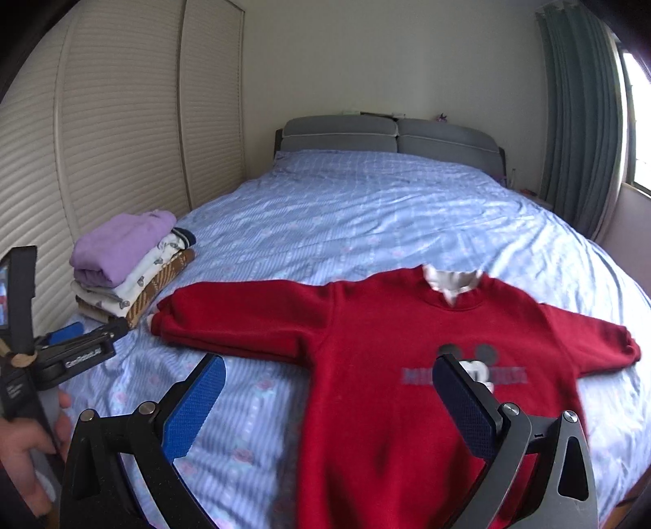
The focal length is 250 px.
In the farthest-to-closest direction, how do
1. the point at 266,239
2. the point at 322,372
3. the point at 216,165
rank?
the point at 216,165 → the point at 266,239 → the point at 322,372

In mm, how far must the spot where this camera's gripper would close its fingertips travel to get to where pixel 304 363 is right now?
161

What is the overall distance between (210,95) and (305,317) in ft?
6.548

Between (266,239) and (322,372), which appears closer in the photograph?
(322,372)

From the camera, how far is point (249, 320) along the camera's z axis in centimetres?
32.6

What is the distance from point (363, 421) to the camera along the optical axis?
220 millimetres

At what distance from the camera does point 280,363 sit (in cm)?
28.2

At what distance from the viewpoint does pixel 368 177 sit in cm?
115.4

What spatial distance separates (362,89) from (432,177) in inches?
47.43

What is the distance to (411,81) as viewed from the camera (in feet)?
5.157

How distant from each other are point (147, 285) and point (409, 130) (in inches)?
77.34

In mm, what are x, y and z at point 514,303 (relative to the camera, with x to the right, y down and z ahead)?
(299, 39, 320)

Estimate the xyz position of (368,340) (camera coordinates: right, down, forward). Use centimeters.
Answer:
(4.9, 7.6, 30.0)

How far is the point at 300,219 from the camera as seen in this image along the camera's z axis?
64.6 cm

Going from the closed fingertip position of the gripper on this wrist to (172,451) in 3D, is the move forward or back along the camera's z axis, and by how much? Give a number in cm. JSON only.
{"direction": "back", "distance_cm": 7.4}

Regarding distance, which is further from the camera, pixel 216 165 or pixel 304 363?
pixel 216 165

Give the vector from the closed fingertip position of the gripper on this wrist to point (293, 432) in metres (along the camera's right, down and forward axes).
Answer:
(-0.036, 0.115, 0.084)

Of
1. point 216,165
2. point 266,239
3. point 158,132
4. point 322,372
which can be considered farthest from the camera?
point 216,165

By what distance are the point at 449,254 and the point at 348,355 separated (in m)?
0.327

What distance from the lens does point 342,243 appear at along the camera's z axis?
1.669 feet

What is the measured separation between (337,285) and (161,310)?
285mm

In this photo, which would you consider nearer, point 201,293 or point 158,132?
point 201,293

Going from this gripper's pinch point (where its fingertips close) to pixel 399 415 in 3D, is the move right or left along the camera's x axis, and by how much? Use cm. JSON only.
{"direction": "right", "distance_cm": 7.1}

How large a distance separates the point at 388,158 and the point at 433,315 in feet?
4.579

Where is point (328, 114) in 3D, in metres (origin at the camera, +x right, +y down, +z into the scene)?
(-0.005, -1.439, 1.840)

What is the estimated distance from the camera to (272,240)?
54.6 cm

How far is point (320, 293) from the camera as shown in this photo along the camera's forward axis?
1.217 feet
